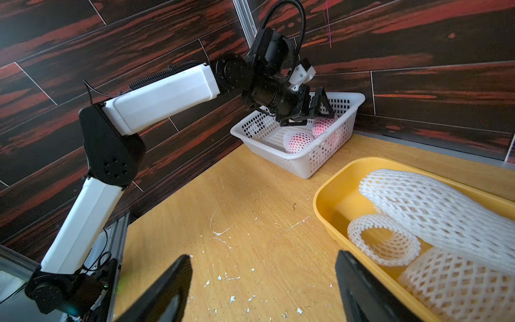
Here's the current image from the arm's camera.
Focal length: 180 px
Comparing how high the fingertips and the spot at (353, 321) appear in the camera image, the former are higher.
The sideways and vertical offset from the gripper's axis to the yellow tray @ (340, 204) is 156 mm to the right and 144 mm down.
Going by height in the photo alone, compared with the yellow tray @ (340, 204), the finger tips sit lower.
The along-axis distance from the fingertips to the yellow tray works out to 220 mm.
